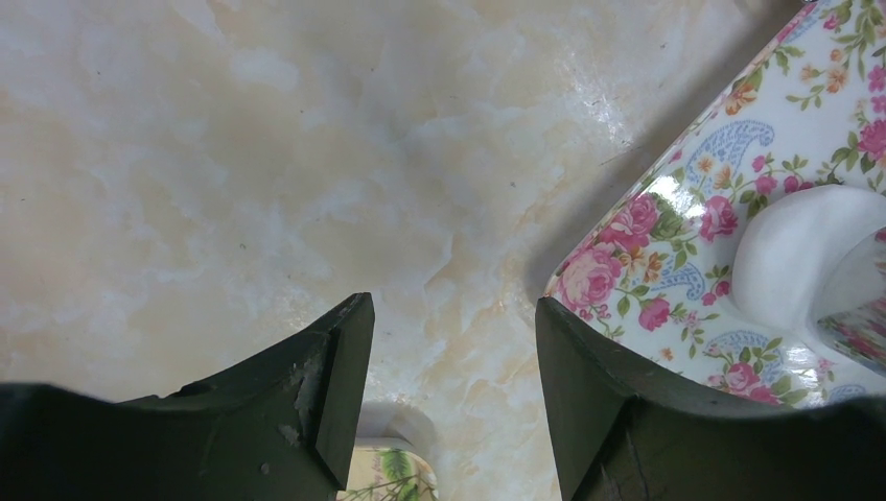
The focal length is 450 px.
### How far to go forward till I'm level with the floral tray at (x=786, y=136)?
It's 8.0 cm.

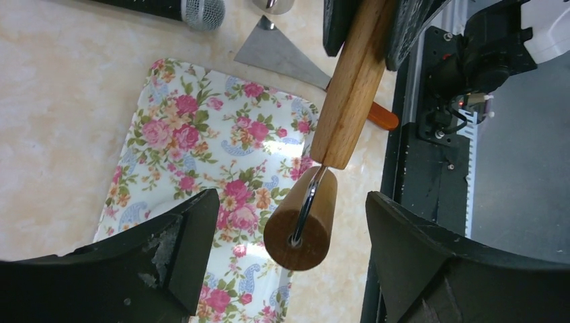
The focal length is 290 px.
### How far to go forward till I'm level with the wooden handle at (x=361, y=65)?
It's 4.7 cm.

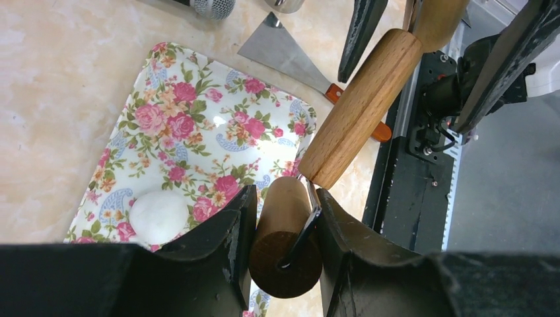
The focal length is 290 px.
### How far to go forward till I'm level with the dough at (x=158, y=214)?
It's 5.7 cm.

